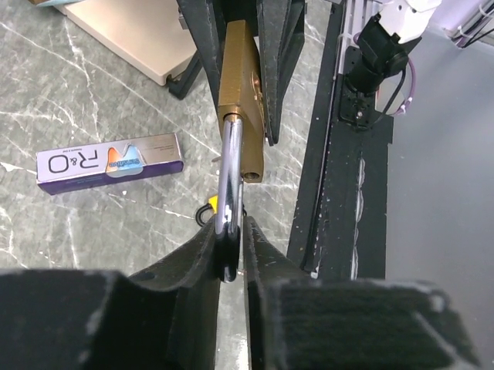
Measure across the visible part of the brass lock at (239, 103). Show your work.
True size ≈ 7.8 cm
Opposite edges: (234, 21), (245, 181)
Size in pixels = √((245 - 234)² + (181 - 21)²) = 160 px
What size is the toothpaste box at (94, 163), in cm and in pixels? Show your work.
True size ≈ 18.5 cm
Opposite edges: (37, 174), (179, 149)
Size in pixels = √((179 - 37)² + (174 - 149)²) = 144 px
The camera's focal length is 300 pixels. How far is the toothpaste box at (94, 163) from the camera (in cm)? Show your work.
Depth = focal length · true size / size in pixels = 300 · 18.5 / 144 = 38.5 cm
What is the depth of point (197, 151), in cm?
48.7
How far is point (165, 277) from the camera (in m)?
0.076
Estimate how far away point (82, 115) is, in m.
0.473
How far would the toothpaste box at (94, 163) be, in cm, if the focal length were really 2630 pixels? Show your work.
Depth = focal length · true size / size in pixels = 2630 · 18.5 / 144 = 337.9 cm
